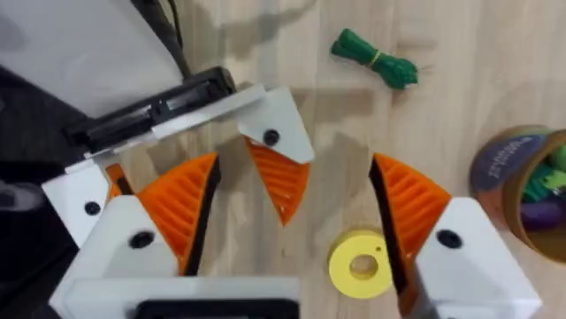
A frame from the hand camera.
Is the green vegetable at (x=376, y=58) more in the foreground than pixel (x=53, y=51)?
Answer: No.
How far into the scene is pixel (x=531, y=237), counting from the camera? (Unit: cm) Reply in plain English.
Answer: 37.6 cm from the camera.
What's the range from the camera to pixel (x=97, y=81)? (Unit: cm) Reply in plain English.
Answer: Maybe 16.3 cm.
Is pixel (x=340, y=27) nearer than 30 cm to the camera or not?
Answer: No.
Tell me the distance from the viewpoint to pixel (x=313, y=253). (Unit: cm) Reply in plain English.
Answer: Depth: 42.3 cm.
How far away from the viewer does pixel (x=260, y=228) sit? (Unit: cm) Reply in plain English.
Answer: Maybe 41.5 cm.
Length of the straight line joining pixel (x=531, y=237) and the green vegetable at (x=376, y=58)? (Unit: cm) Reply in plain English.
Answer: I get 27.5 cm.
